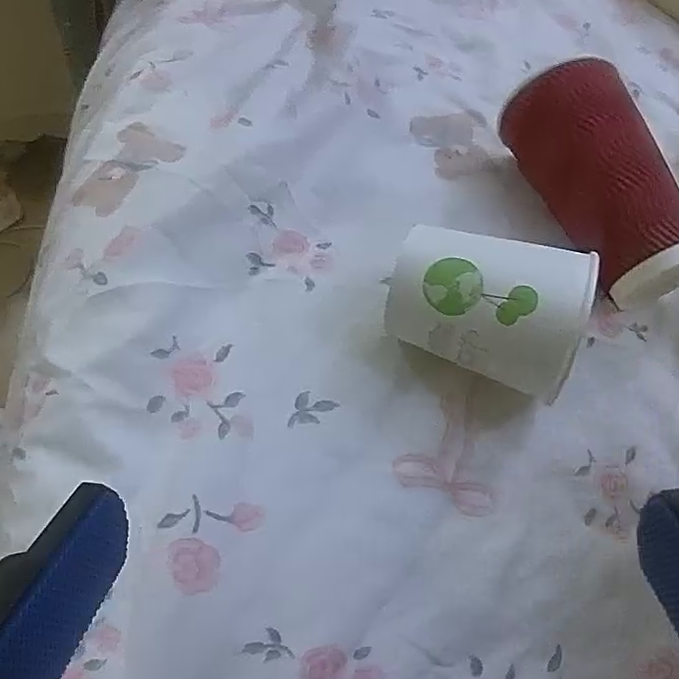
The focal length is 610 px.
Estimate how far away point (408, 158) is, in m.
0.353
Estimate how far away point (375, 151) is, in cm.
34.9
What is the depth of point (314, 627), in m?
0.206
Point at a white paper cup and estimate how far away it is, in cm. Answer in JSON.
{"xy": [499, 306], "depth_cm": 23.8}
